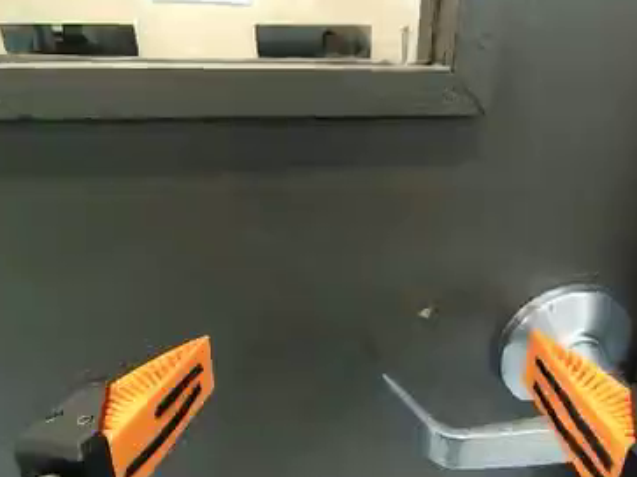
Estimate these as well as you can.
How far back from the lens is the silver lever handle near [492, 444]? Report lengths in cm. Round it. 19 centimeters
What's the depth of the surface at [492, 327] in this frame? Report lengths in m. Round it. 0.24 meters
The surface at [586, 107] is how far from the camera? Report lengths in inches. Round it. 8 inches
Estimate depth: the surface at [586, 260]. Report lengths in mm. 227 millimeters
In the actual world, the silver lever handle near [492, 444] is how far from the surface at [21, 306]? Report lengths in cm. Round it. 24 centimeters
